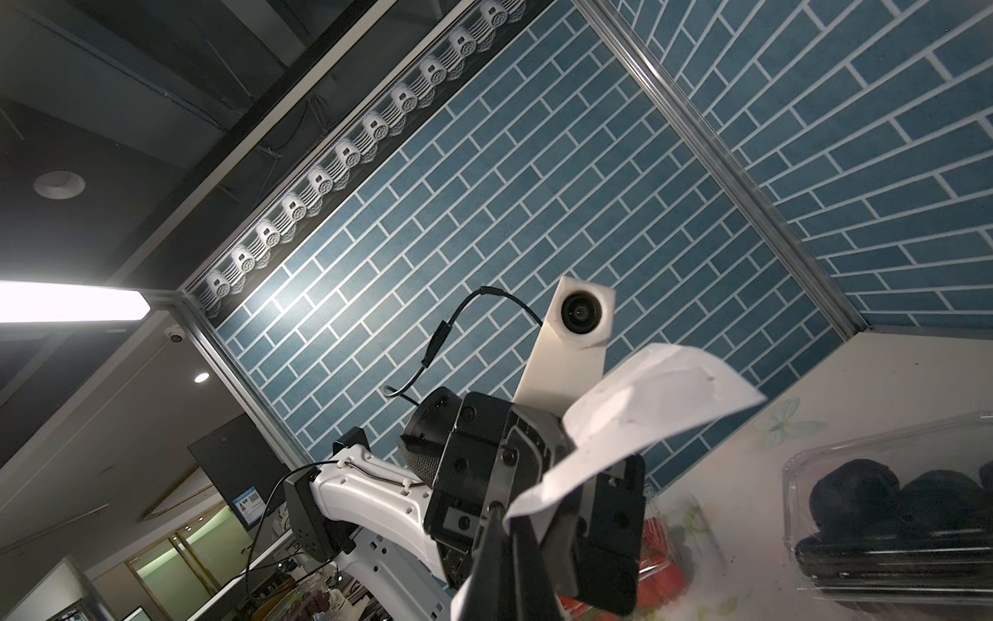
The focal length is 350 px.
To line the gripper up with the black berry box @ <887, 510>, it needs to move thirty-five centimetres to the right.
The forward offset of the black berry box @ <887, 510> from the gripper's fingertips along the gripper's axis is fifteen centimetres.
